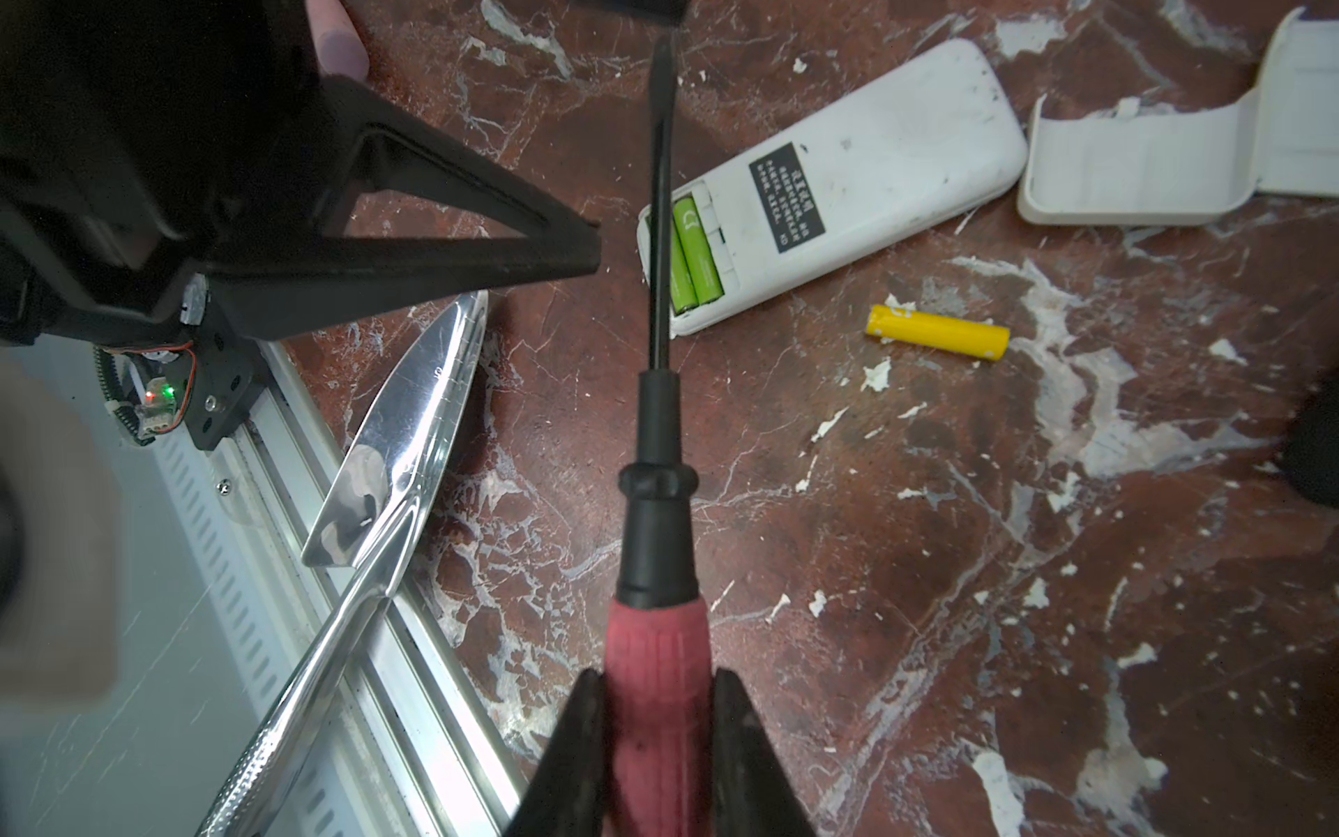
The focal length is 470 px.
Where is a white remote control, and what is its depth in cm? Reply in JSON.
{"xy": [855, 182], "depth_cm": 16.8}
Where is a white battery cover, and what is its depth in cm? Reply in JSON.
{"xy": [1160, 166], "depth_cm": 15.0}
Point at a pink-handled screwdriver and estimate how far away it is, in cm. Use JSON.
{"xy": [656, 653], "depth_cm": 8.5}
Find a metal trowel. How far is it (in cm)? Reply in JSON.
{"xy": [405, 448], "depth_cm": 24.1}
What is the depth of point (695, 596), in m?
0.090
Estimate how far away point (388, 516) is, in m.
0.244
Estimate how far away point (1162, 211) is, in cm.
14.1
